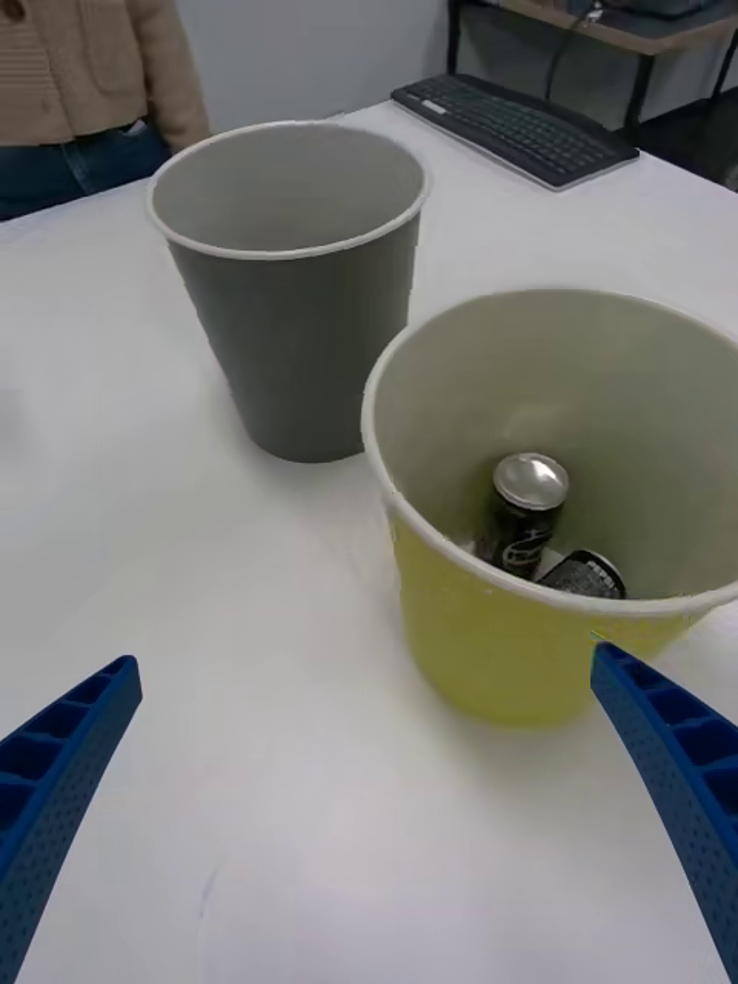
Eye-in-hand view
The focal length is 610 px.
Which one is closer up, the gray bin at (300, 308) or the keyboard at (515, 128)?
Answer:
the gray bin
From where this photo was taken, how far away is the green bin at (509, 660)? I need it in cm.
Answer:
29.9cm
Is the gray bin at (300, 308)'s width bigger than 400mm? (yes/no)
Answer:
no
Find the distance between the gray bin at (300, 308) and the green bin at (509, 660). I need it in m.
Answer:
0.264m
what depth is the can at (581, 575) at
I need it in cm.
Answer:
42.4cm
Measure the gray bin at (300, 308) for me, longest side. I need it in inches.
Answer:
10.5in
